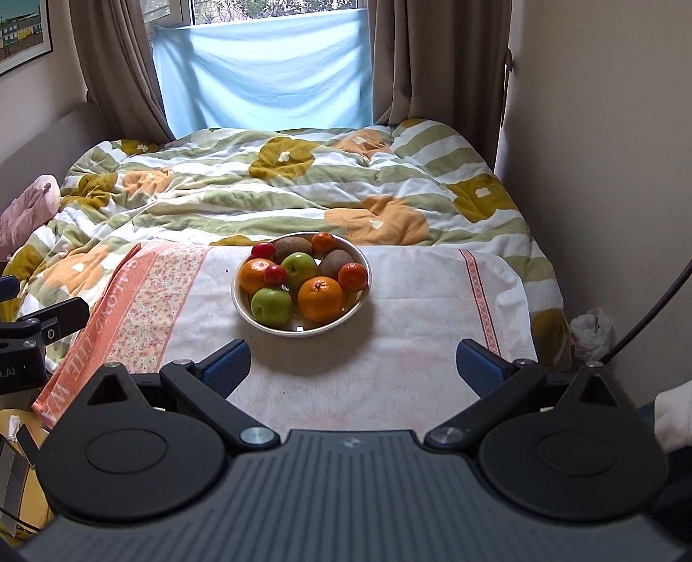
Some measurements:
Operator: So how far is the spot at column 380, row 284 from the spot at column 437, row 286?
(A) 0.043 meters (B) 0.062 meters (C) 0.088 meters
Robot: C
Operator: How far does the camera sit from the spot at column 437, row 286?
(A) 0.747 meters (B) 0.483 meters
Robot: B
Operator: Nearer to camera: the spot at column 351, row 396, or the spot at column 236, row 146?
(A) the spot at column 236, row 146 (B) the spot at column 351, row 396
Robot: B
